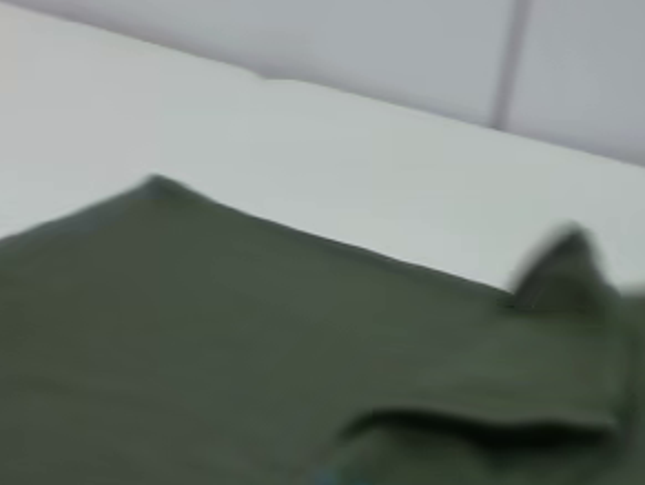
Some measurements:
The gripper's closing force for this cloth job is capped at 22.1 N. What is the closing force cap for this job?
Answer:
The closing force is capped at 22.1 N.
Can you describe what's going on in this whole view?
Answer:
A piece of dark green fabric lies across a pale, whitish surface, with a fold and a raised corner on the right. Behind the surface is a light grey background with a darker vertical line near the top right. The picture is somewhat blurry.
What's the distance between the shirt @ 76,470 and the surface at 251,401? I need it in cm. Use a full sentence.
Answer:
The distance from the shirt @ 76,470 to the surface at 251,401 is 8.8 cm.
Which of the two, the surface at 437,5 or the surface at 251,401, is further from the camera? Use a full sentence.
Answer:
When the surface at 437,5 and the surface at 251,401 are compared by camera distance, the farther is the surface at 437,5.
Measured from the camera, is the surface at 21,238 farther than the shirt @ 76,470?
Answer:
yes
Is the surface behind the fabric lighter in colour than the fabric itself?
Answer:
Yes, the surface is much paler than the fabric.
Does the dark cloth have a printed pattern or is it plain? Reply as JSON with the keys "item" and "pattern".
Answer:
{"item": "dark cloth", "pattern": "plain"}
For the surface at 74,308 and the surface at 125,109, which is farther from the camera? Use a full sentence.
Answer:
Of the surface at 74,308 and the surface at 125,109, the camera is farther from the surface at 125,109.
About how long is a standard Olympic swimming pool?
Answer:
An Olympic swimming pool is 50 metres long.
